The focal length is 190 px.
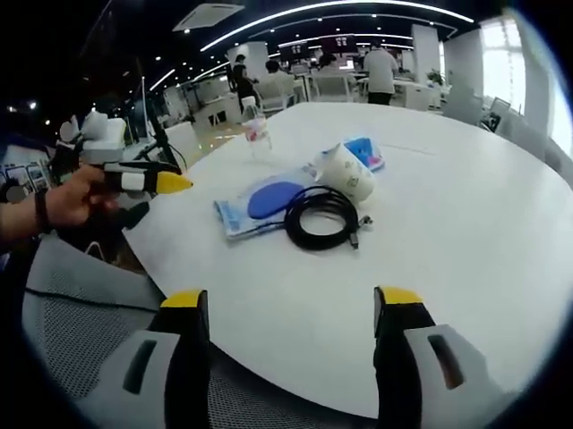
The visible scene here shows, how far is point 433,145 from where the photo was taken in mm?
429

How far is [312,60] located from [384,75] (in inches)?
58.79

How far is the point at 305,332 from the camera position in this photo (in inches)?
6.75

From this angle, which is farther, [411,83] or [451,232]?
[411,83]

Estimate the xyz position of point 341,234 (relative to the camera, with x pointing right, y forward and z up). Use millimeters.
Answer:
(70, 245, -30)

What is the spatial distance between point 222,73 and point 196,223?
5488 mm

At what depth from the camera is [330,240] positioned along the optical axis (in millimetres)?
244

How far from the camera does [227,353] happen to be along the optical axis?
0.160 metres

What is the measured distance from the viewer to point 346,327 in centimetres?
16.6

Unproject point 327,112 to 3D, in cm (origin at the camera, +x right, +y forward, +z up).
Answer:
(18.2, 81.2, 48.1)

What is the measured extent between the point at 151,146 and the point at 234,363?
703 mm

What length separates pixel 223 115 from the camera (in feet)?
14.192

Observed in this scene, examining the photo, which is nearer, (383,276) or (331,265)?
(383,276)

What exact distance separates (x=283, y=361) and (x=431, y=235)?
257 mm

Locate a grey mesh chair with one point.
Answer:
(81, 313)

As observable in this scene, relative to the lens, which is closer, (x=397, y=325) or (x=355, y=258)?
(x=397, y=325)

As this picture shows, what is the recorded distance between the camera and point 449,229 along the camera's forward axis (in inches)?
8.64

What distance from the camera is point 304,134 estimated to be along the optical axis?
60.0 centimetres
